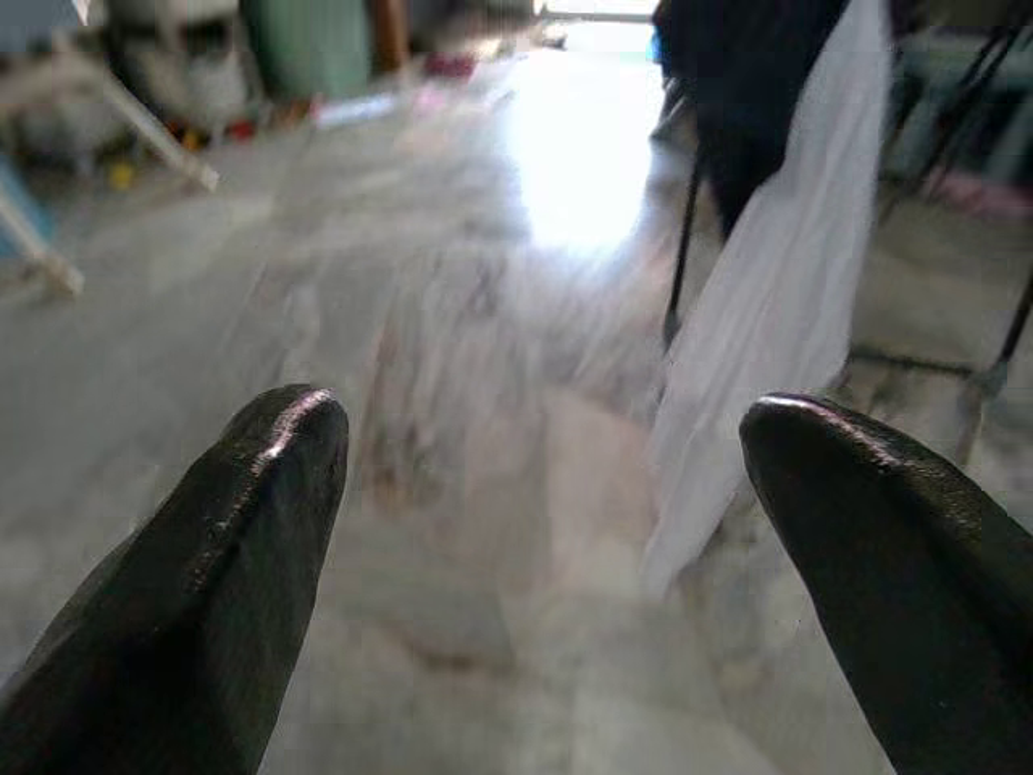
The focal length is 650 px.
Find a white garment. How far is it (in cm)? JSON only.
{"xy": [765, 330], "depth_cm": 52.6}
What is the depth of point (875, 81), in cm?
41.8
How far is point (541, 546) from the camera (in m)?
0.93
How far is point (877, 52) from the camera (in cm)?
40.9
